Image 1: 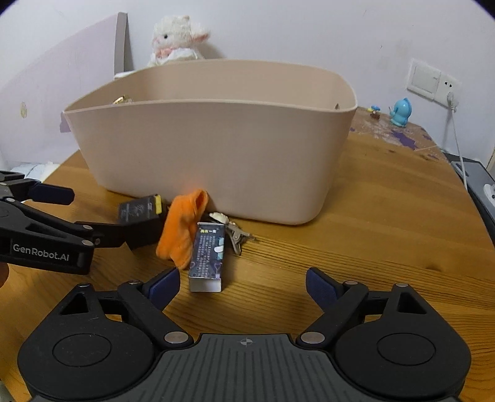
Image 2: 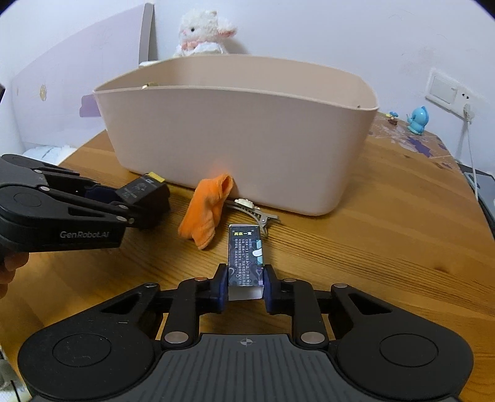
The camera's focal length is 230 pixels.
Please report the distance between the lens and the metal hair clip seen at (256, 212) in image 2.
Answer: In camera coordinates, the metal hair clip seen at (256, 212) in image 2 has a depth of 8.3 inches.
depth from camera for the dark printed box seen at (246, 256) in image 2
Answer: The camera's distance to the dark printed box seen at (246, 256) in image 2 comes out to 5.6 inches.
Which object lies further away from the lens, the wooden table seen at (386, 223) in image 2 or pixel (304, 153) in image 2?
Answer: Ranking the wooden table seen at (386, 223) in image 2 and pixel (304, 153) in image 2 by depth, the farther comes out as the wooden table seen at (386, 223) in image 2.
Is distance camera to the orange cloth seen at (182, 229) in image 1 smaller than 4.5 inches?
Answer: No
